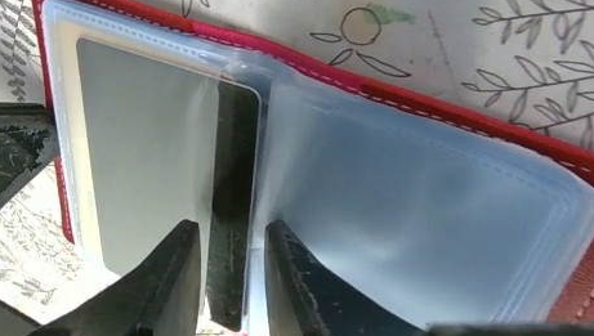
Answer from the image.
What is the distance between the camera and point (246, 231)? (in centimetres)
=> 14.9 cm
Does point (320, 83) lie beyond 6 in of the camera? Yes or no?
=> No
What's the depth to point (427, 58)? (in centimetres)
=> 11.3 cm
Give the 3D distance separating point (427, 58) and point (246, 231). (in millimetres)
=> 66 mm
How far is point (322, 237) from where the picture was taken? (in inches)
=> 5.4 in
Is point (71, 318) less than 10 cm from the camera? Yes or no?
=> Yes
